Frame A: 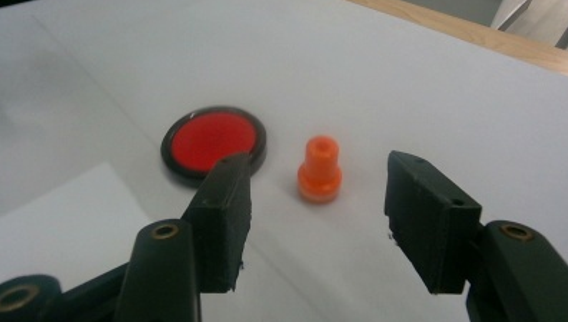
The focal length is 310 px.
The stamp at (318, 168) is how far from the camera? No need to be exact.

17 cm

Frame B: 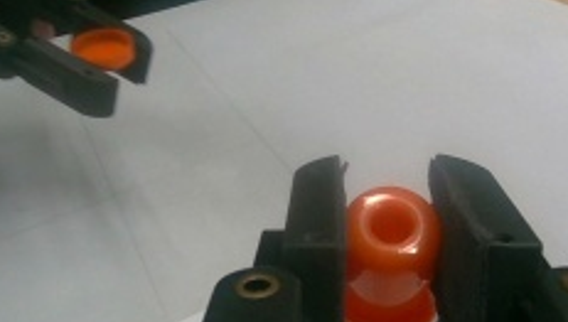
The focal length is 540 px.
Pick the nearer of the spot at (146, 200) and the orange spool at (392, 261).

the orange spool at (392, 261)

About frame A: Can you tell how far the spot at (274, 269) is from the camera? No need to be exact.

16 cm

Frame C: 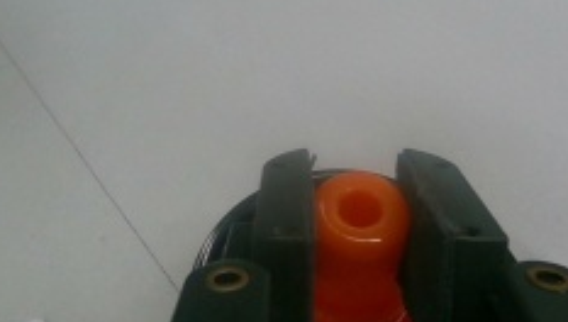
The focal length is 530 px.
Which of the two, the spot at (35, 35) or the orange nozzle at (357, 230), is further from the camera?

the spot at (35, 35)

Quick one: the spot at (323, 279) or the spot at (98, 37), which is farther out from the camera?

the spot at (98, 37)

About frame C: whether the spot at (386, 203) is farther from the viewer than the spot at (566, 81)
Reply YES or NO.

NO

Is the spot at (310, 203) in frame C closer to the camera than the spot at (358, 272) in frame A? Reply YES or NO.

YES

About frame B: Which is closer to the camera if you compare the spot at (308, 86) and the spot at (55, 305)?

the spot at (55, 305)

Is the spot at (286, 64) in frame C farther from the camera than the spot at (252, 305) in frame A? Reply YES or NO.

YES

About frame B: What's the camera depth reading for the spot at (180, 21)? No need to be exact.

49 cm

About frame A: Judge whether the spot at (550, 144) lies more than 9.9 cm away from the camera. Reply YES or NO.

YES

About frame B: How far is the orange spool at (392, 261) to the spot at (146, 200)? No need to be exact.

24 cm

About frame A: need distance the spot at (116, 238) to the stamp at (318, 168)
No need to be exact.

12 cm

